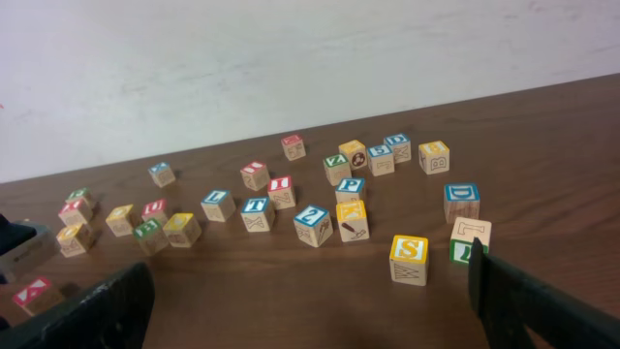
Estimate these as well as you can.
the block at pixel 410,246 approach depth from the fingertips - 15 centimeters
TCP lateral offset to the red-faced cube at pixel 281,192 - 3 centimeters left
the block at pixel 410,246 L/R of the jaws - right
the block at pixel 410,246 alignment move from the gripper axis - 9 centimeters right, 10 centimeters down
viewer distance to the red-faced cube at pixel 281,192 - 40 centimeters
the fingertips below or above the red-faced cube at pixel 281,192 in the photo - below
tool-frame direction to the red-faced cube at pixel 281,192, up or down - down
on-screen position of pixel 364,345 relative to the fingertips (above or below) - below
